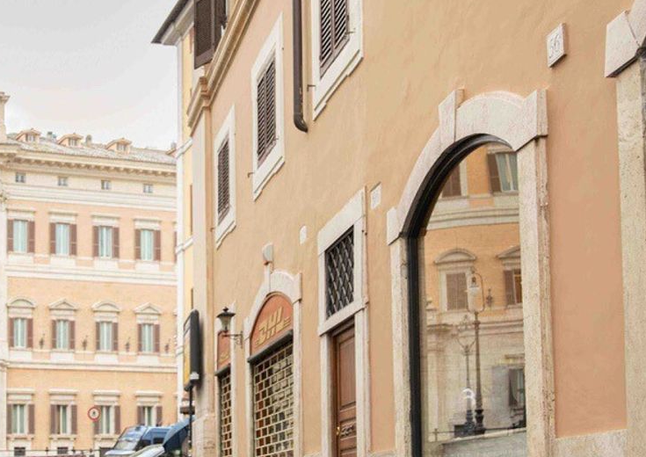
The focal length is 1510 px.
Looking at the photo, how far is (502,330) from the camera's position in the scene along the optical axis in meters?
9.05

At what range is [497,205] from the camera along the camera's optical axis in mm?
9186

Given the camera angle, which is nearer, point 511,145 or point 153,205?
point 511,145

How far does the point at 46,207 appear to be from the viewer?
69011mm

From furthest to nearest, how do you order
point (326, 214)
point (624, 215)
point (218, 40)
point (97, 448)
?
point (97, 448), point (218, 40), point (326, 214), point (624, 215)

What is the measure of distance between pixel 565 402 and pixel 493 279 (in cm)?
162

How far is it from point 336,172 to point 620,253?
22.6ft

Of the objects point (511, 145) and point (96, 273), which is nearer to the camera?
point (511, 145)

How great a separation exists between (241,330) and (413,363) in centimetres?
904

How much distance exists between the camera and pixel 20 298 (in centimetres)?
6788

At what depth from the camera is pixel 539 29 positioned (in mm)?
8305

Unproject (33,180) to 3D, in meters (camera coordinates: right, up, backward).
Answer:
(-13.13, 2.18, -68.65)

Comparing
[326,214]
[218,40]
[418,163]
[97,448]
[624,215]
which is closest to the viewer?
[624,215]

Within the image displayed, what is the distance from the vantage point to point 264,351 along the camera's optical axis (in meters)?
17.9

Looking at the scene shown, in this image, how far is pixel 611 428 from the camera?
7171 millimetres

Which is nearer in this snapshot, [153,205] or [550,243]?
[550,243]

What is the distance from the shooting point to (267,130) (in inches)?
711

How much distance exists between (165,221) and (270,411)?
54.0 m

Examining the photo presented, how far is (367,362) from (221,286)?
10.1m

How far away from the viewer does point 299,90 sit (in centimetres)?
1529

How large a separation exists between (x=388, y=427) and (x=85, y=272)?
194 feet

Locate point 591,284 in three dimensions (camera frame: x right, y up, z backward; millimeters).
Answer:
(1330, -276, -7443)

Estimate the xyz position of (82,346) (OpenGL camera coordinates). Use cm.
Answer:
(-1101, -540, -6903)
